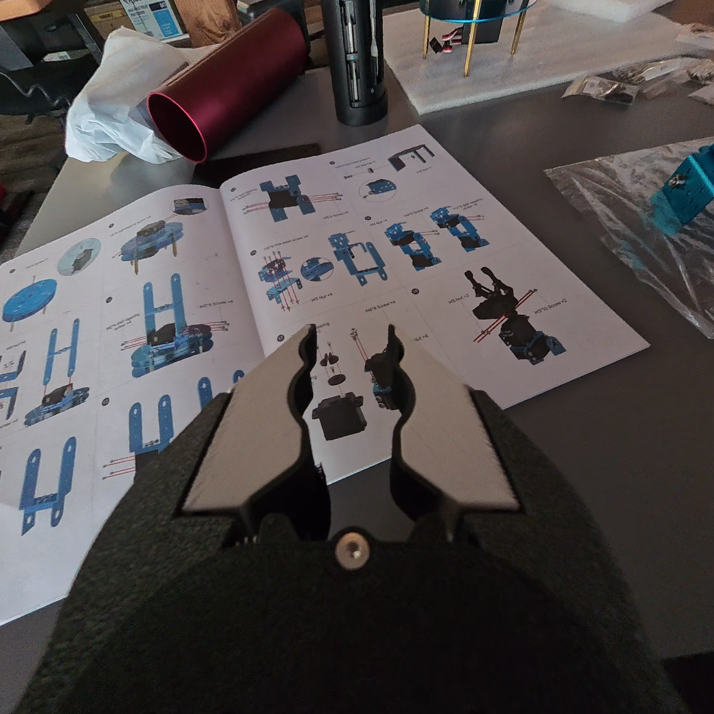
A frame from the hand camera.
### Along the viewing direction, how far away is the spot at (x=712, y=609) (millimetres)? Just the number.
119

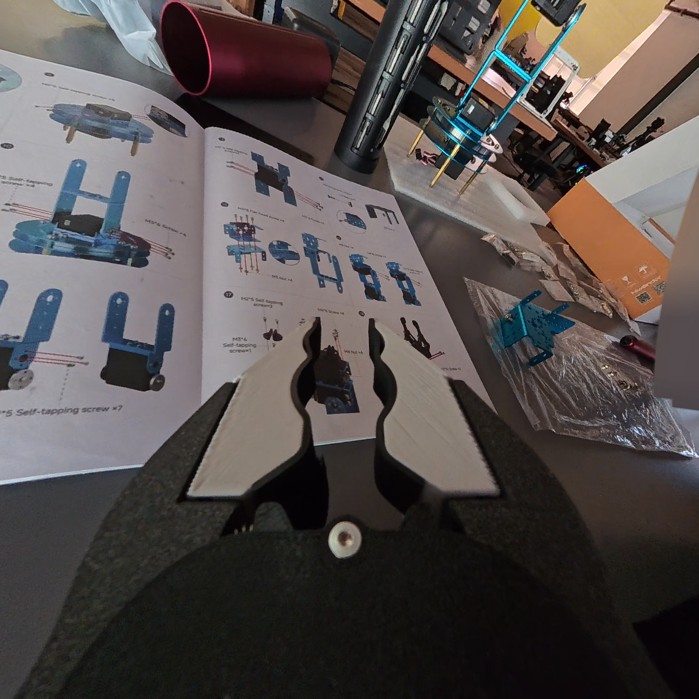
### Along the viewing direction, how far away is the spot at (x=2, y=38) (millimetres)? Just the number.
216

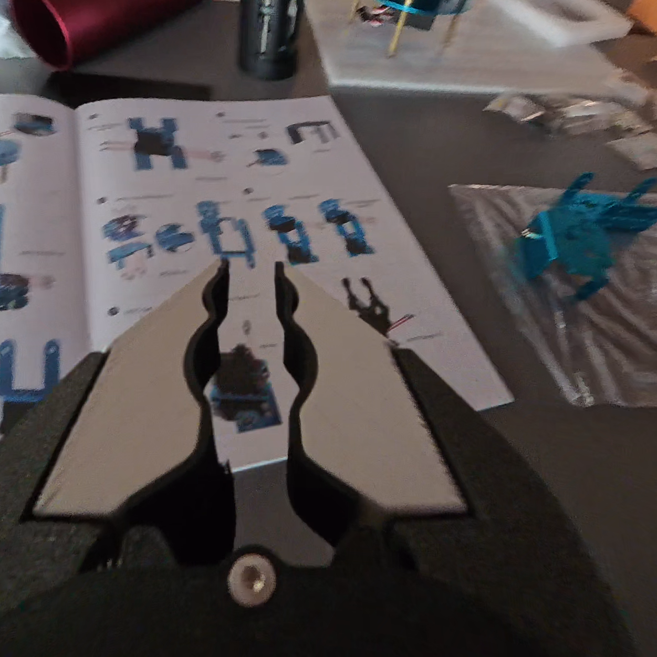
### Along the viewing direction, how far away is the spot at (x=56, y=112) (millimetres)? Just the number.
269

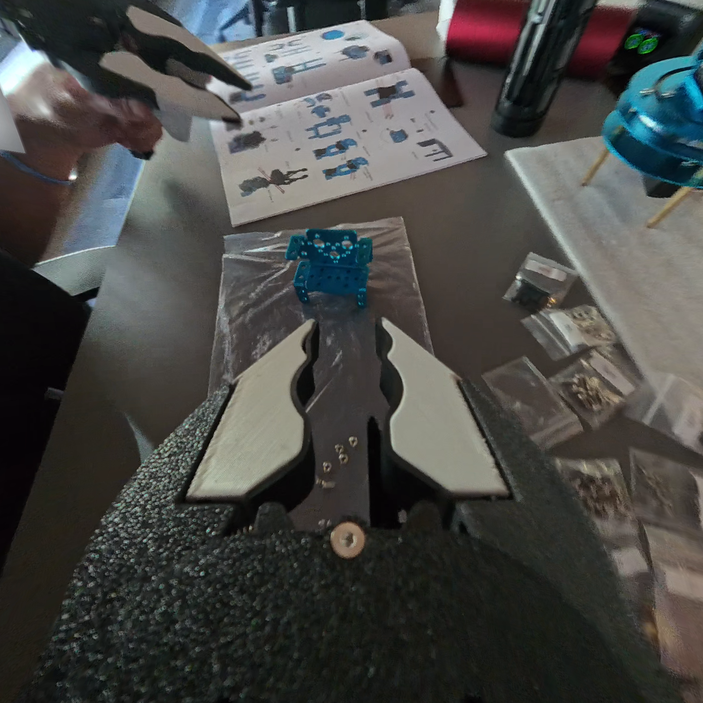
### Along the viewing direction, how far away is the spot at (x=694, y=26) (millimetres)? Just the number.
316

